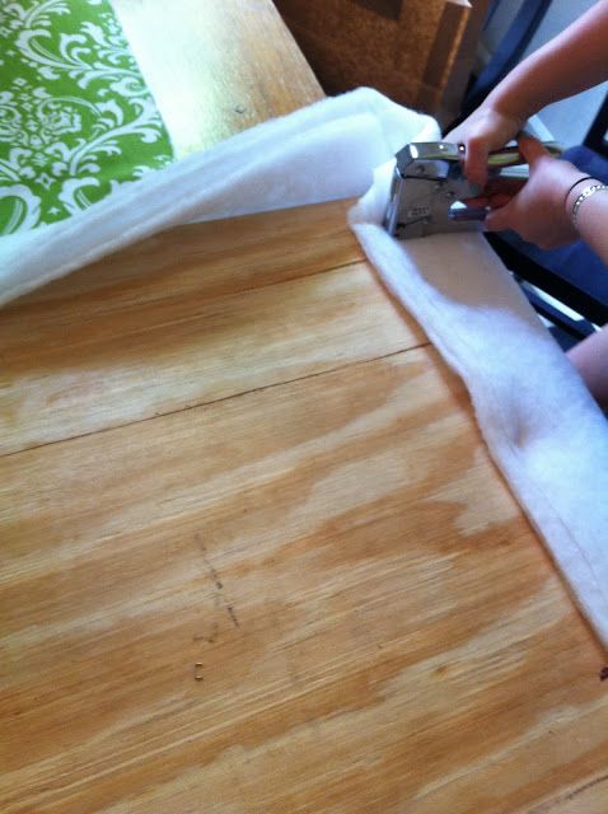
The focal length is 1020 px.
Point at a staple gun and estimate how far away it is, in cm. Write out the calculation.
Location: (444, 187)
Edges: (387, 209), (559, 146)
Apparent span = sqrt((559 - 387)^2 + (209 - 146)^2) = 183 px
Actual span: about 17.0 cm
Depth = focal length * actual span / apparent span = 1020 * 17.0 / 183 = 94.8 cm
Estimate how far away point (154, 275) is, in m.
0.93
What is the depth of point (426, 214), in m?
0.96
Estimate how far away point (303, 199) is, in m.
1.00
